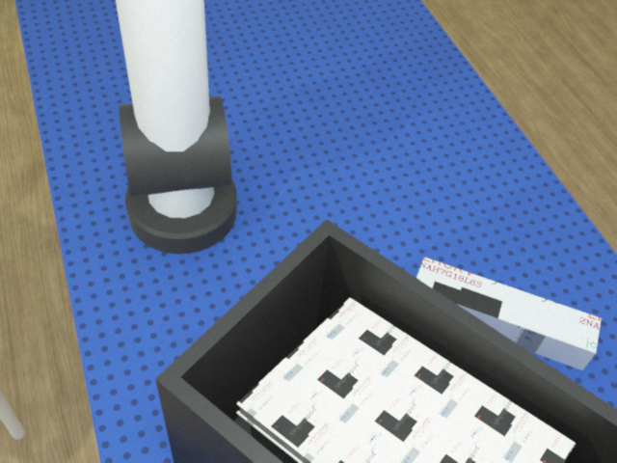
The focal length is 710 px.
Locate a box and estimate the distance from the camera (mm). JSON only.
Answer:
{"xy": [519, 314], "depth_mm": 722}

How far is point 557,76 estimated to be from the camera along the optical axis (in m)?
2.525

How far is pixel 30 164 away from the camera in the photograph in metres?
2.095

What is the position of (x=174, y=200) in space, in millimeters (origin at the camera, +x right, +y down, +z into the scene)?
(-142, -33, 752)

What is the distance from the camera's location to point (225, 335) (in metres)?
0.534

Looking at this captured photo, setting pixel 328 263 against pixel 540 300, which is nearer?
pixel 328 263

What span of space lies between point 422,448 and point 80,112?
63.6 cm

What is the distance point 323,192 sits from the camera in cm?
86.0

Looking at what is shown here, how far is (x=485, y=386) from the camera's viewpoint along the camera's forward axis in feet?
1.827

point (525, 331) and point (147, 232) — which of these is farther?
point (147, 232)

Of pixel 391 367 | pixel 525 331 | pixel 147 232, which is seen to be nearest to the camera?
pixel 391 367

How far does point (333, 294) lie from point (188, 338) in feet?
0.548

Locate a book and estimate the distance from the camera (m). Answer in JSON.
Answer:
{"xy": [388, 403], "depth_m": 0.538}

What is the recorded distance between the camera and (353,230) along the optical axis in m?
0.826

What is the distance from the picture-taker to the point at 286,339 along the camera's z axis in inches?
26.01

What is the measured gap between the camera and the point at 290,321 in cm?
64.2

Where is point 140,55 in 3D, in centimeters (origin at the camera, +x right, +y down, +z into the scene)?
(-14.4, -15.0, 60.6)

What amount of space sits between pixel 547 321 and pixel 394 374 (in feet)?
0.781

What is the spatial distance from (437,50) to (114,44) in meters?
0.470
